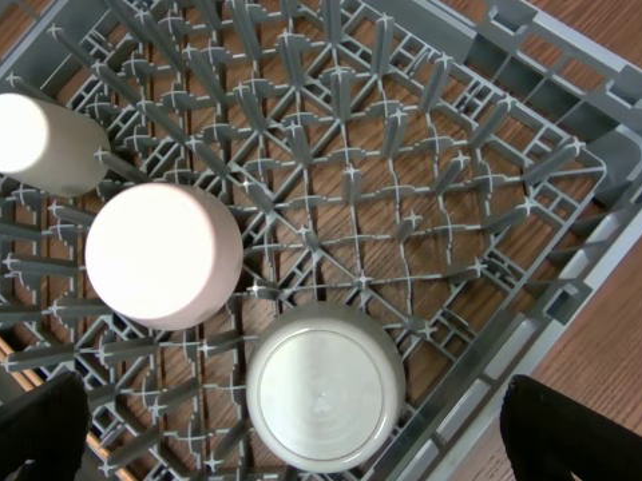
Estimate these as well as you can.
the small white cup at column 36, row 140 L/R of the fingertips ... left
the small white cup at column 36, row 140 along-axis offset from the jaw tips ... 9.1 in
